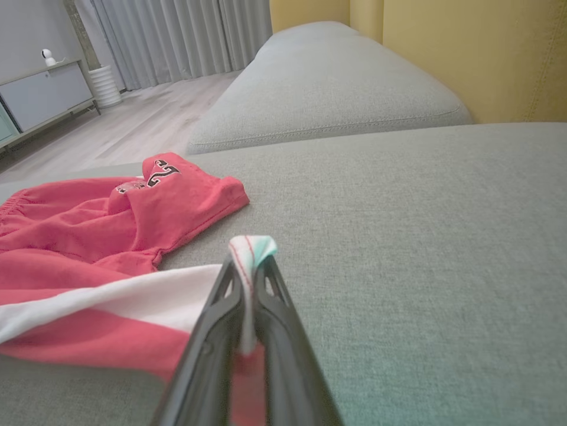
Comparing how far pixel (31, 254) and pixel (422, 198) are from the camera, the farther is pixel (422, 198).
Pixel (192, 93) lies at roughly 279.7 cm from the camera.
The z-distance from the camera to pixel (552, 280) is 17.3 cm.
